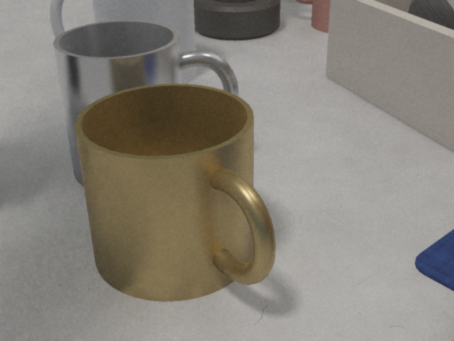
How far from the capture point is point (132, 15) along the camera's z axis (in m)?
0.502

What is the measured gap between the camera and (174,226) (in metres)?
0.282

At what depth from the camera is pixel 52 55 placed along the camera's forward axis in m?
0.622

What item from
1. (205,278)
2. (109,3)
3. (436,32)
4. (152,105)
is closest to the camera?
(205,278)

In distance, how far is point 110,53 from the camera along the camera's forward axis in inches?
16.44

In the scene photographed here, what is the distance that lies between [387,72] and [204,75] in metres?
0.170

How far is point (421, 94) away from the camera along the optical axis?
44.7cm

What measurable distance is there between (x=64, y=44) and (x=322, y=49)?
31.2 cm

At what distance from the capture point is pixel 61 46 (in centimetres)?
38.2

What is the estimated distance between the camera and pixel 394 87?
0.474 meters

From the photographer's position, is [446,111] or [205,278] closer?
[205,278]

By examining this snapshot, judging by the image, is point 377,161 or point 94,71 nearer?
point 94,71

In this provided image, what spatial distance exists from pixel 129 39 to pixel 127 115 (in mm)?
97

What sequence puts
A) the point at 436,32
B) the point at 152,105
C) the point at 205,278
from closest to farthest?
the point at 205,278 < the point at 152,105 < the point at 436,32

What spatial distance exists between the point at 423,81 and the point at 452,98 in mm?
30

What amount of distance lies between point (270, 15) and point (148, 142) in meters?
0.347

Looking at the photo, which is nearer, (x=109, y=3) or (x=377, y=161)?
(x=377, y=161)

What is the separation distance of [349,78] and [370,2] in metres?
0.067

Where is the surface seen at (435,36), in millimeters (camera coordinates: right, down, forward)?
(141, -90, 422)

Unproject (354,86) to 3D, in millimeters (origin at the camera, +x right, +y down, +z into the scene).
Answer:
(106, -70, 521)

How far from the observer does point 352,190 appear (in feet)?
1.280

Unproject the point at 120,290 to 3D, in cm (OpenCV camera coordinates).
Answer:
(-5.3, 5.9, 31.0)

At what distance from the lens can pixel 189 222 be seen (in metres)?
0.283
